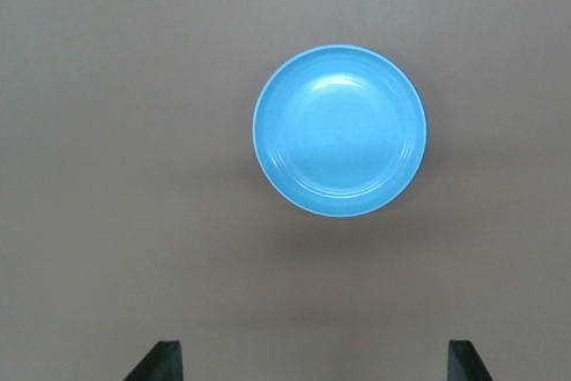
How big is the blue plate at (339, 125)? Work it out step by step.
True span ≈ 19.6 cm
Edge pixels: (253, 131), (425, 131)
Apparent span = 425 - 253 = 172 px
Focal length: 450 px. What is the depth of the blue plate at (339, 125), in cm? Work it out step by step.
Depth = focal length * true span / apparent span = 450 * 19.6 / 172 = 51.3 cm
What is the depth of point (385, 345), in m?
0.607
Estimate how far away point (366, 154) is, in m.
0.535
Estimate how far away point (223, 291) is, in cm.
59.0
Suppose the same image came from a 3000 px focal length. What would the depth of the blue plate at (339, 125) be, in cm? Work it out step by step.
Depth = focal length * true span / apparent span = 3000 * 19.6 / 172 = 341.9 cm
